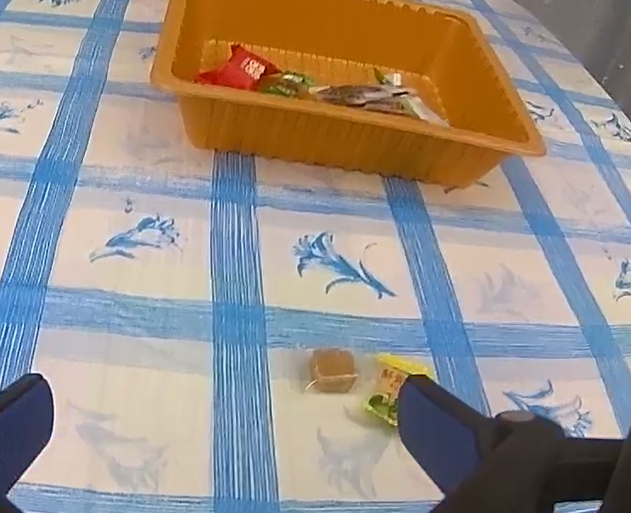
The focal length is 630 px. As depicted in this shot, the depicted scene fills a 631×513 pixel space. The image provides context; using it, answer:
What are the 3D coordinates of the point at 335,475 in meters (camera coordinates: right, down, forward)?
(0.011, 0.100, 0.278)

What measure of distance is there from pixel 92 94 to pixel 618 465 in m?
0.443

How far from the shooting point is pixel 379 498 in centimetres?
27.4

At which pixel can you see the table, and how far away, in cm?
(125,169), 39.2 cm

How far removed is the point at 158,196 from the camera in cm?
38.2

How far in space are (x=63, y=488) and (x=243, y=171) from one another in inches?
9.65

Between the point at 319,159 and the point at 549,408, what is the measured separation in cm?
22.4

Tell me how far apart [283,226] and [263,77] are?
0.496 ft

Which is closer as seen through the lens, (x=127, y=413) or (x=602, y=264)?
(x=127, y=413)

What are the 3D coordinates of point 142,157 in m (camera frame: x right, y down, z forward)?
(-0.114, -0.066, 0.405)

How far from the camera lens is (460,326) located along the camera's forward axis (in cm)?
36.6

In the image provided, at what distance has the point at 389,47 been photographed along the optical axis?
55.2 cm

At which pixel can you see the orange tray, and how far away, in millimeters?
[346,126], 403 millimeters

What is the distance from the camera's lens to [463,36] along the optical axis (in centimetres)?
53.4

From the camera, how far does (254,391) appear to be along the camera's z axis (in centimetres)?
30.0

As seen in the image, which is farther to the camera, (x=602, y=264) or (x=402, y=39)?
(x=402, y=39)

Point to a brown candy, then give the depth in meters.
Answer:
[331,370], 0.309 meters

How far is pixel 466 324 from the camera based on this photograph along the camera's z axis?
0.367 m

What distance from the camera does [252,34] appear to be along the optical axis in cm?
53.2

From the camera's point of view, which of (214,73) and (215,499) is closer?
(215,499)

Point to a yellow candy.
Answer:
(393,391)
